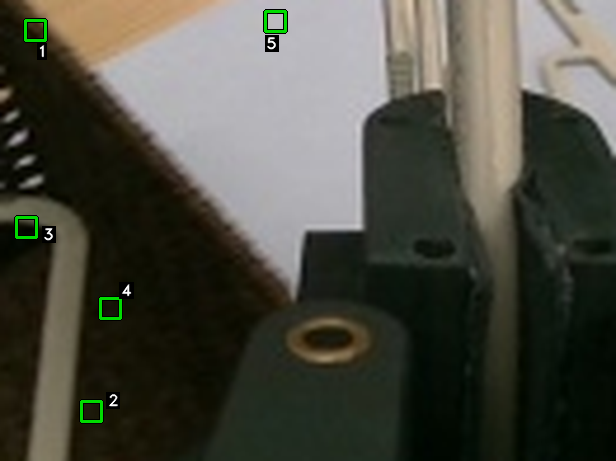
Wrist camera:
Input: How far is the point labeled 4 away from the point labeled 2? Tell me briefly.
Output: ~39mm
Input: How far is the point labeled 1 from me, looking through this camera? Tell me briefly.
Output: Approximately 310mm.
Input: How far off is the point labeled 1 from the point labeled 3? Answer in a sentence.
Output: They're about 114mm apart.
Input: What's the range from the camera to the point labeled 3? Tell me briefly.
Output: Around 404mm.
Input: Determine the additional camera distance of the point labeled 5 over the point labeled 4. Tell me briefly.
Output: Roughly 108mm farther from the camera.
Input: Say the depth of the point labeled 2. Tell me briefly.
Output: Maybe 357mm.
